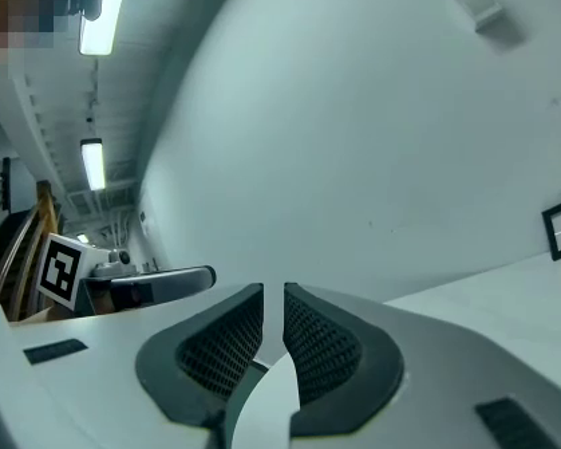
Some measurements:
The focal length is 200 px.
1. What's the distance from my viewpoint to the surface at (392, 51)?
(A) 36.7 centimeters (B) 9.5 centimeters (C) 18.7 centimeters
(A) 36.7 centimeters
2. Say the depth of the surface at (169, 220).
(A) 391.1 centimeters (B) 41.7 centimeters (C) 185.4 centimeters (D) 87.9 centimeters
(C) 185.4 centimeters
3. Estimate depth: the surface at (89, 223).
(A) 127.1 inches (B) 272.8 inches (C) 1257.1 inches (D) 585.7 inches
(A) 127.1 inches
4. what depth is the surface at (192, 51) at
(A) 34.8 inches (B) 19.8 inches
(A) 34.8 inches
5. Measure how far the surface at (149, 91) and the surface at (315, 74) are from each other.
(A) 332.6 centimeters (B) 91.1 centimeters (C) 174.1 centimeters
(C) 174.1 centimeters
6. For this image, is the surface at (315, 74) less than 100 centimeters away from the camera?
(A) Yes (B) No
(A) Yes
